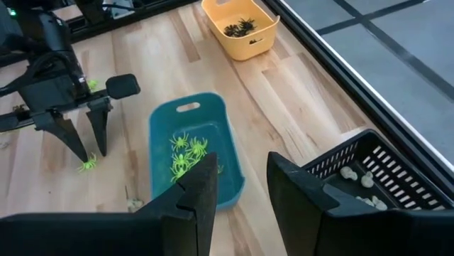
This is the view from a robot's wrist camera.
### Answer with one object name: which is farther from the gripper's fingertips, the black slotted plastic basket seen at [402, 188] or the orange rectangular plastic bin seen at [243, 47]?
The orange rectangular plastic bin

### jaws right of the teal rectangular plastic bin seen at [201, 121]?
Yes

### Considering only the vertical axis of the image, is the orange rectangular plastic bin seen at [243, 47] down or up from the teal rectangular plastic bin seen at [201, 121]?
Up

### If the gripper travels 0.39 m the way it's pointing, do its fingertips pass the point level with the teal rectangular plastic bin seen at [201, 121]?
Yes

